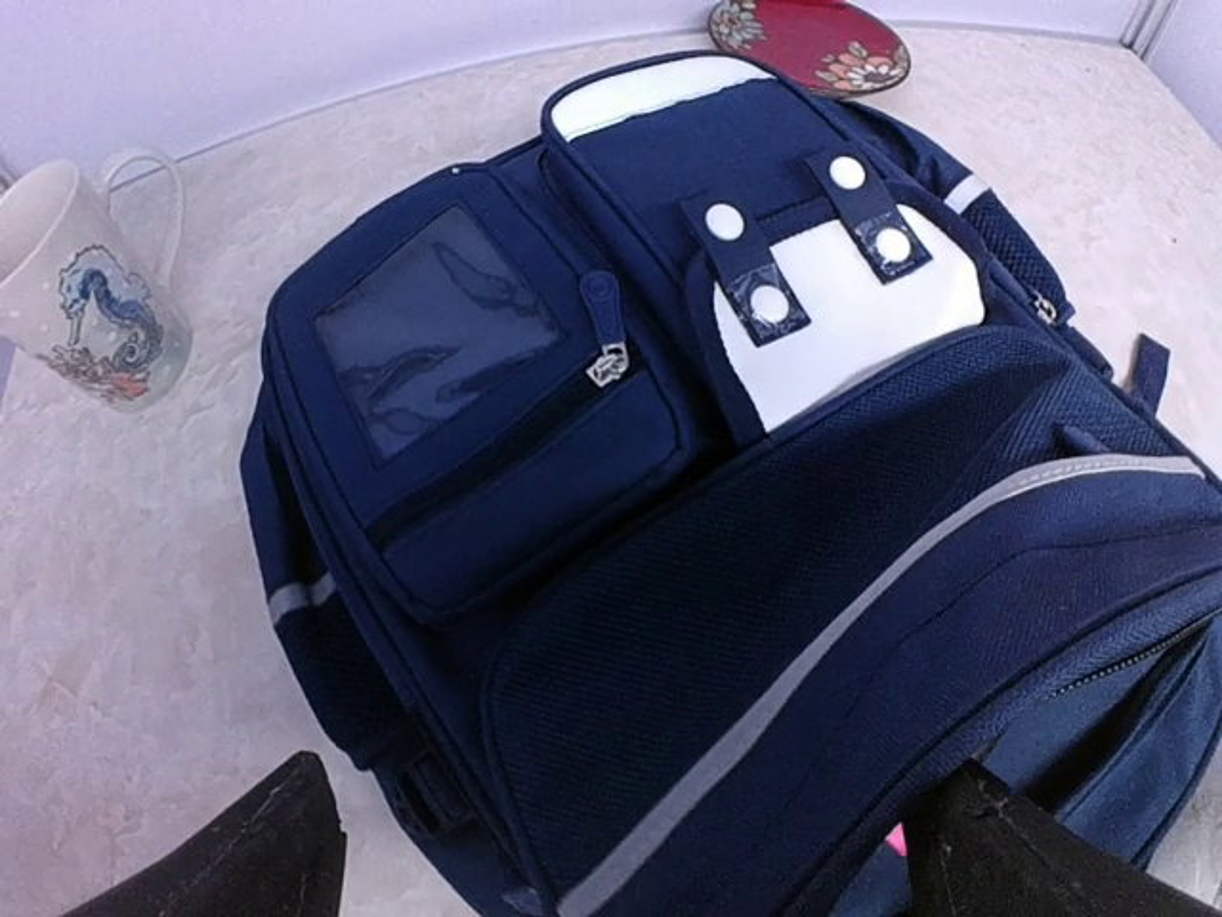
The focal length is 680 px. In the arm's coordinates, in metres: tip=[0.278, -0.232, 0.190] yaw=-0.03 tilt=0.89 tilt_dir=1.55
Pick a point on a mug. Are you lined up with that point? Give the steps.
Mug: pixel (86, 310)
Going straight down, the gripper lands at: (623, 767)
Gap right in the image ≈ -0.263 m
Gap up in the image ≈ 0.187 m
Image right, in the arm's axes = (cos(yaw), sin(yaw)) = (cos(-0.03), sin(-0.03)) = (1.000, -0.030)
Image up, in the arm's axes = (-sin(yaw), cos(yaw)) = (0.030, 1.000)
Move = gap right × image right + gap up × image up = -0.263 × (1.000, -0.030) + 0.187 × (0.030, 1.000) = (-0.257, 0.195) m
Target = tip + move = (0.278, -0.232) + (-0.257, 0.195) = (0.021, -0.037) m
Distance to move = √((-0.257)² + 0.195²) = 0.323 m
Lined up (within 0.02 m)? 0.323 ≥ 0.02, so no
